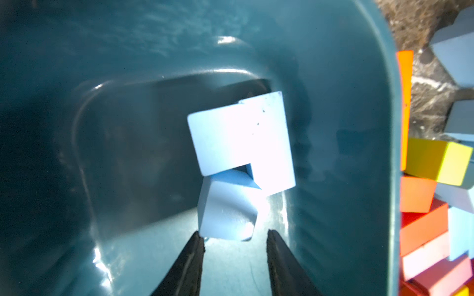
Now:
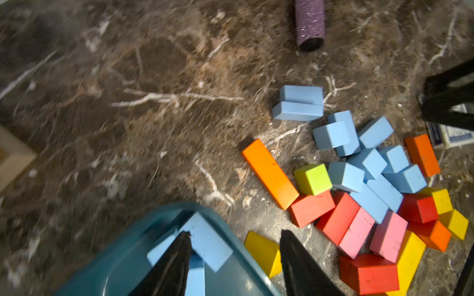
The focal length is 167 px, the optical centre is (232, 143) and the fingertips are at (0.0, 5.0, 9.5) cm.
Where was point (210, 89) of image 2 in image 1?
out of view
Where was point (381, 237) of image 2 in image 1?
[438, 276]
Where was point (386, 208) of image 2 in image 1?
[465, 250]
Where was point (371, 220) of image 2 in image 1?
[446, 252]
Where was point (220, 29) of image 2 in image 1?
out of view
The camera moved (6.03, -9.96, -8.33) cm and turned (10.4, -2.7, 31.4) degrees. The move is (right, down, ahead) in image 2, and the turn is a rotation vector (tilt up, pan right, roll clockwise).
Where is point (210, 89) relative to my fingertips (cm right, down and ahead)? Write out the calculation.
Same point in image 1: out of view, so can't triangulate
Depth by eye: about 23.1 cm
Right of the camera: about -3.1 cm
Down from the camera: about -7.0 cm
From the fingertips = (right, down, depth) - fingertips = (-3.1, -7.0, 23.1) - (0.0, 5.0, 9.5) = (-3.1, -12.0, 13.6) cm
Between the fingers? no
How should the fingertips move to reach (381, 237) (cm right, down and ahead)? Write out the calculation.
Same point in image 1: (438, 276)
Lens distortion: small
With the camera's turn undone = (438, 276) rotated by (-10.4, 2.7, -31.4) degrees = (541, 179)
Shift in x = 541 - 381 = 160 px
Pixels from centre = 541 - 232 = 309 px
Depth = (focal length * move right - pixels from centre * move ahead) / shift = (167 * 6.03 - 309 * (-8.33)) / 160 = (1007.01 - (-2573.97)) / 160 = 3580.98 / 160 = 22.4 cm
Right of the camera: about 20.1 cm
Down from the camera: about 12.0 cm
From the fingertips = (right, down, depth) - fingertips = (20.1, 12.0, 22.4) - (0.0, 5.0, 9.5) = (20.1, 7.0, 12.9) cm
Between the fingers? no
